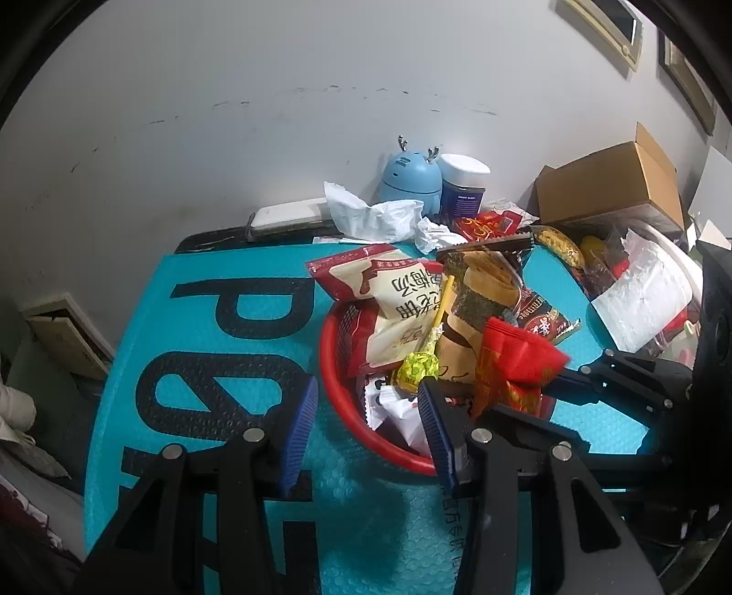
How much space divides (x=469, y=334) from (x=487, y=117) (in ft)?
1.190

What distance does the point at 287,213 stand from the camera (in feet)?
1.179

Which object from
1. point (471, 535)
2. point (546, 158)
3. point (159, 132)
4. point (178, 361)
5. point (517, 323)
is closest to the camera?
point (471, 535)

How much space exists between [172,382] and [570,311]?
44.0 cm

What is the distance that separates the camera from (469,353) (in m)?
0.159

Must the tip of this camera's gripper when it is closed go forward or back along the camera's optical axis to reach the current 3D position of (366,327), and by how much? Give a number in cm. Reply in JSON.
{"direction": "forward", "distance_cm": 3.1}

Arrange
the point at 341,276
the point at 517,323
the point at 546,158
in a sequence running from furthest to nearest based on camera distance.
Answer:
the point at 546,158 > the point at 341,276 > the point at 517,323

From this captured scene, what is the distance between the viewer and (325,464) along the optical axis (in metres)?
0.179

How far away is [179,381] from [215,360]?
4.2cm

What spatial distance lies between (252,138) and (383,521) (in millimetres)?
440

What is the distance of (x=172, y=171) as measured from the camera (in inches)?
12.21

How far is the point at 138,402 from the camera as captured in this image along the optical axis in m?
0.186

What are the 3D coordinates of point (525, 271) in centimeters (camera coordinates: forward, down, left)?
(32.7, -5.0, -21.5)

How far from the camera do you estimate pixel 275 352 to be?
24.0cm

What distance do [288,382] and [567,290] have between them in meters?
0.353

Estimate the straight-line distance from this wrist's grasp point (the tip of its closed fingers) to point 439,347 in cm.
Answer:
6.2

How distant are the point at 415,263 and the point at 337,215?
0.627 ft

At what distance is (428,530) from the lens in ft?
0.479

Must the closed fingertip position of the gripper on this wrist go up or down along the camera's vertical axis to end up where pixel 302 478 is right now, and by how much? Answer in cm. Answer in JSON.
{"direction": "down", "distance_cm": 8.5}

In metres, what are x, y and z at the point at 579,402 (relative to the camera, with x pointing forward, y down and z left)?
(0.118, 0.053, -0.123)

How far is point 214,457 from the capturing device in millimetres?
69

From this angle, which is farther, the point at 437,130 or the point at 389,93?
the point at 437,130

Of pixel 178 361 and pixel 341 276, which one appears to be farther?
pixel 178 361

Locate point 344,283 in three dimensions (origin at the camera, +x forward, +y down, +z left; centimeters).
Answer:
(17.8, -1.7, 1.2)

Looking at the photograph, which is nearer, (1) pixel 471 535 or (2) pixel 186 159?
(1) pixel 471 535

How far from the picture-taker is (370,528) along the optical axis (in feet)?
0.484

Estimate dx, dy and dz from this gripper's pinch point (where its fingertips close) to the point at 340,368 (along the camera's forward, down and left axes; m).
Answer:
(0.041, 0.002, 0.015)
